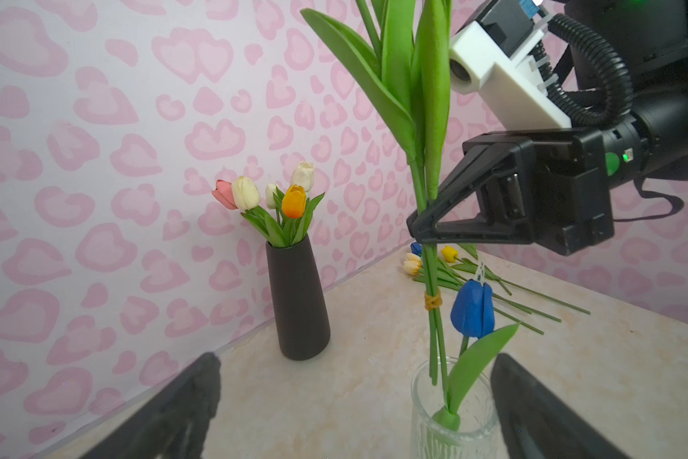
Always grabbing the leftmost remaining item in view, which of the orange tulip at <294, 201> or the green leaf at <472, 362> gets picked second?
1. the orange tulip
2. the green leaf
2
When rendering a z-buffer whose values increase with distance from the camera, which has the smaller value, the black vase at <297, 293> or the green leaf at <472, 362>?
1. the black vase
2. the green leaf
2
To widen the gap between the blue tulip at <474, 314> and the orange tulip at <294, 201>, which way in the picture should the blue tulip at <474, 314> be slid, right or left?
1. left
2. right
2
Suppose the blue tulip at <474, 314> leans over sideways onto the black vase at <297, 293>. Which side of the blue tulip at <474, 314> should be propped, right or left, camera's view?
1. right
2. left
2
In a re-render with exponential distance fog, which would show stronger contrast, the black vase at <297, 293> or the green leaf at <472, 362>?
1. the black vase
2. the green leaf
2
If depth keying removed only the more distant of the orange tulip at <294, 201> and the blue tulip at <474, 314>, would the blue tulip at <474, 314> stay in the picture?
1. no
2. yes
2
